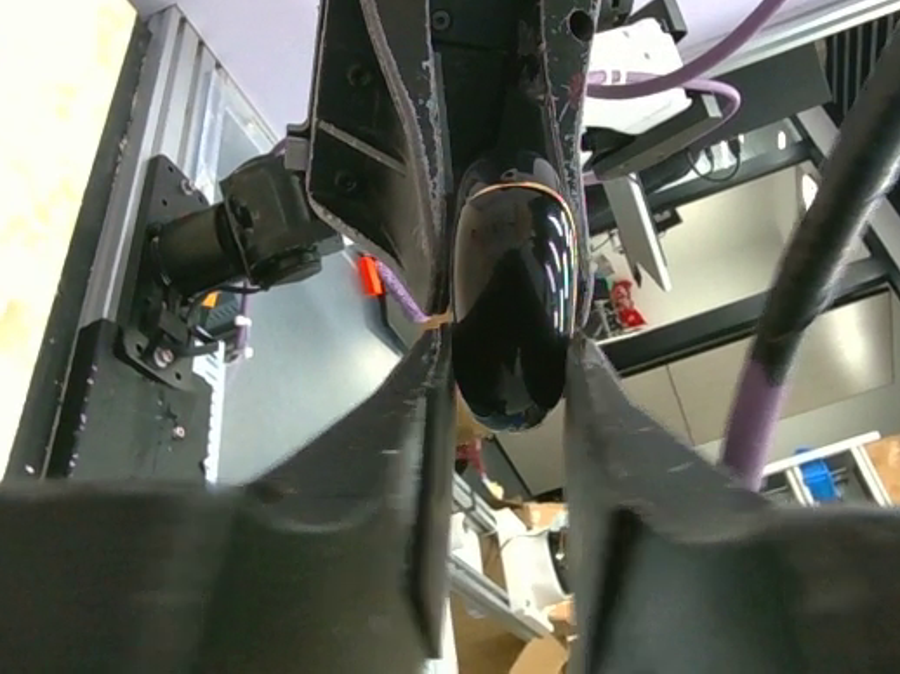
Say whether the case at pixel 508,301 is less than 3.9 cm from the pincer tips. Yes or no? yes
